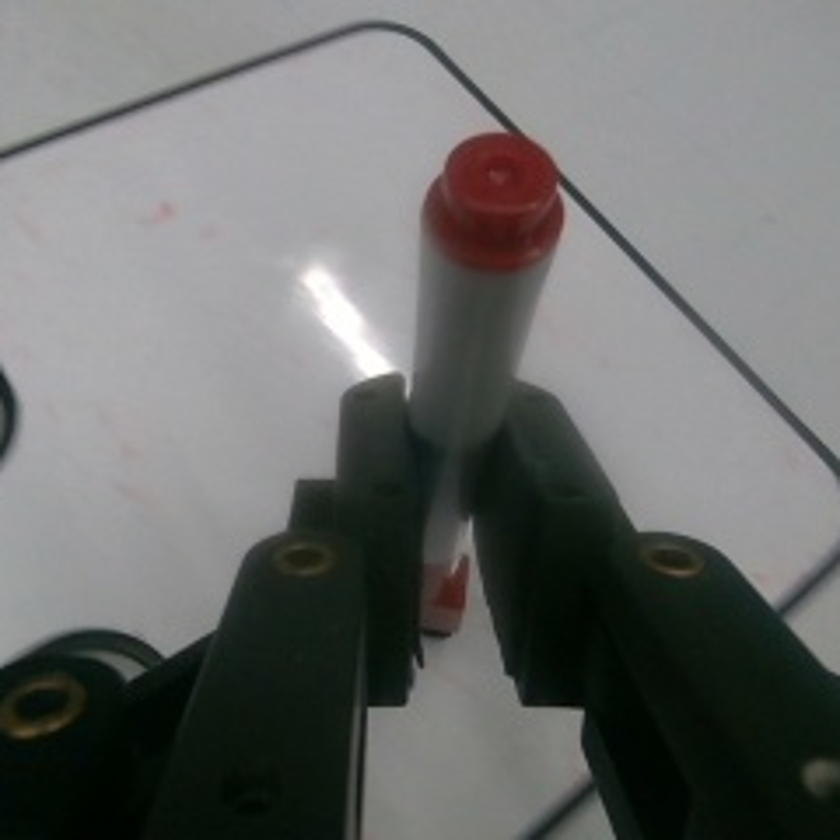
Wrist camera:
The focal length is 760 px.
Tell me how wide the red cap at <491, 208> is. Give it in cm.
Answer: 1.2 cm
